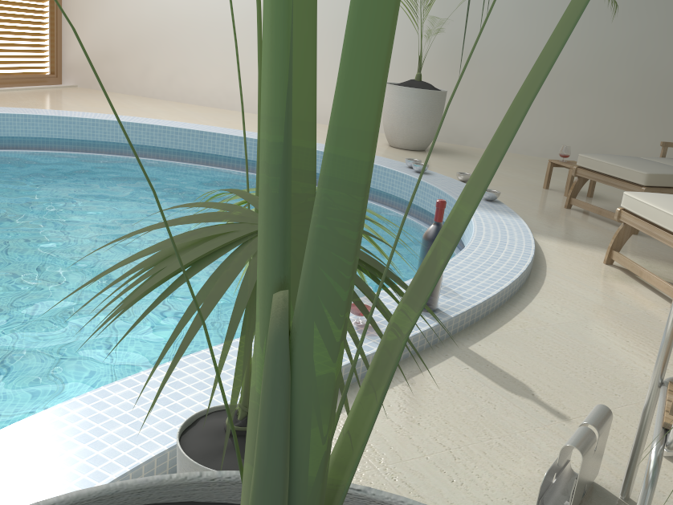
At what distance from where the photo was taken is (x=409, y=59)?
8322 mm

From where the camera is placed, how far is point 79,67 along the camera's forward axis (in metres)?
9.43

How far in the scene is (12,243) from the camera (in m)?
3.99

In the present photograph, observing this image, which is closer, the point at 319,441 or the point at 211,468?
the point at 319,441

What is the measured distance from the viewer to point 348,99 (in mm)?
237

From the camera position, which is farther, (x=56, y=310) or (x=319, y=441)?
(x=56, y=310)

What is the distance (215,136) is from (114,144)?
3.22 feet

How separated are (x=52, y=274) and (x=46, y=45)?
6.92m

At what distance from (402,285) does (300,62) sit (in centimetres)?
64

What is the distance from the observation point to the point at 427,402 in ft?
7.29

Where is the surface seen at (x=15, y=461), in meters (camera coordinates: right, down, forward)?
(-0.71, 0.46, 1.58)

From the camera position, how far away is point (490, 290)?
3.11m

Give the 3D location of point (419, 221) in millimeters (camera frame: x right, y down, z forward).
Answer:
(650, -238, 5562)

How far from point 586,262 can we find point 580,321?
1.05m

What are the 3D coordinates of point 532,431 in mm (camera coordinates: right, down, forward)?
(590, 538, 2123)

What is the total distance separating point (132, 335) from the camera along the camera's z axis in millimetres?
3045

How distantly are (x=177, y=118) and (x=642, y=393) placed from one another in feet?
20.6

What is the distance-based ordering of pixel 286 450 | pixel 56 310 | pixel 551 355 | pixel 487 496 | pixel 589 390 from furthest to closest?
pixel 56 310 → pixel 551 355 → pixel 589 390 → pixel 487 496 → pixel 286 450

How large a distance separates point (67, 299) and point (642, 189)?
369cm

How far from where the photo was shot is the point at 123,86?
368 inches

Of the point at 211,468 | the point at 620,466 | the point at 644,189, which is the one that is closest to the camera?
the point at 211,468

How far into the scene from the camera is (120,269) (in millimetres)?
3801

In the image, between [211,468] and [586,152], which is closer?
[211,468]
